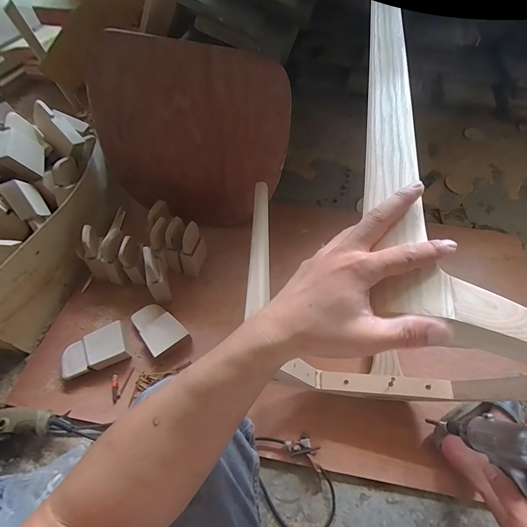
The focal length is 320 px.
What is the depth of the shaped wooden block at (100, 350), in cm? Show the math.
Endpoints: (61, 366), (125, 338)
Real size: about 16.5 cm
Apparent size = sqrt((125 - 61)^2 + (366 - 338)^2) = 70 px
Distance from the camera = focal length * real size / apparent size = 320 * 16.5 / 70 = 75.4 cm
